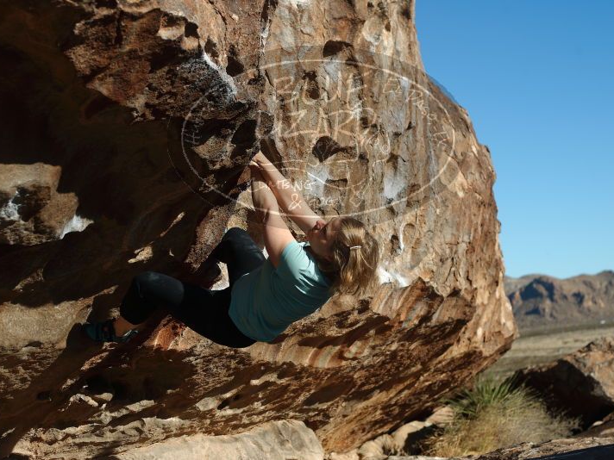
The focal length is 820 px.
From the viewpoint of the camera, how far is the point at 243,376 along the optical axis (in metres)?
7.38

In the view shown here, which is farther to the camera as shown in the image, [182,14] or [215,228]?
[215,228]

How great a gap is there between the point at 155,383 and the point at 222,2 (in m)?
3.51

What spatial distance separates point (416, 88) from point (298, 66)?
1.79 metres

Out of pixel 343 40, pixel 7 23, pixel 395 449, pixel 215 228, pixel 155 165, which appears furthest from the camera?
pixel 395 449

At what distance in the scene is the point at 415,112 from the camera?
25.3ft

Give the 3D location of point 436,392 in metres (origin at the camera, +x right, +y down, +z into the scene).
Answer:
(1.89, 2.37, 11.86)

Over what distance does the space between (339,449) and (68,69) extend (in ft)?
25.1

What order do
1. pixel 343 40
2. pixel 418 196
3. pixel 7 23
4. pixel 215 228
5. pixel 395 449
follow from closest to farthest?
pixel 7 23 → pixel 215 228 → pixel 343 40 → pixel 418 196 → pixel 395 449

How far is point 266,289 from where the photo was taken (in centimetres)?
489

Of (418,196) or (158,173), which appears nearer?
(158,173)

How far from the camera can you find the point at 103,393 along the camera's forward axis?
21.3ft

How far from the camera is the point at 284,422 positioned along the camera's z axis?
911 centimetres

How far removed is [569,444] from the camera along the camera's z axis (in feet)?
26.5

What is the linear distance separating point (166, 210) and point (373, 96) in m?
2.69

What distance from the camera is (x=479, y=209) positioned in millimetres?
9121

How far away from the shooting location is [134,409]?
6827 millimetres

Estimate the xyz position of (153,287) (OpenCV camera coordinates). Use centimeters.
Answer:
(-95, 35, 503)

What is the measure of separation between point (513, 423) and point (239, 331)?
8.08 meters

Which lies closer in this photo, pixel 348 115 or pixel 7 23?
pixel 7 23

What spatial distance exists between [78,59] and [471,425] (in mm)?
9473

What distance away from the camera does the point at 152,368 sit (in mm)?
6578

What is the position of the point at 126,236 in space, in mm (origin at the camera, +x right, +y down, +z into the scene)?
(-1120, 40, 5080)
